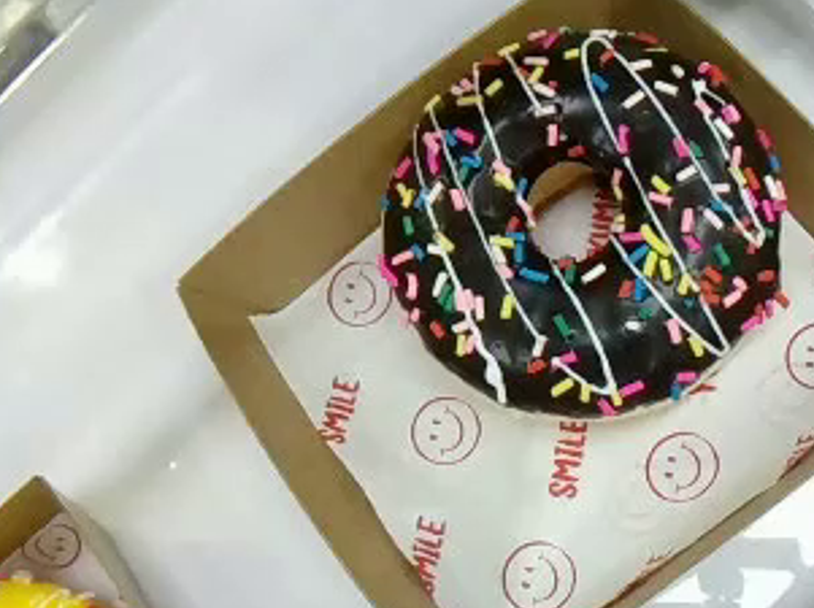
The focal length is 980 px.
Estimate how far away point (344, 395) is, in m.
0.240
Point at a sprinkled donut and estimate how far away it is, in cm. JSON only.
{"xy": [612, 331], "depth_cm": 21.1}
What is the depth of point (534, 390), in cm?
21.6
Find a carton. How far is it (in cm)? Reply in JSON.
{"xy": [323, 209], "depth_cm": 23.7}
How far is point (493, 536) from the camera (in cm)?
23.2
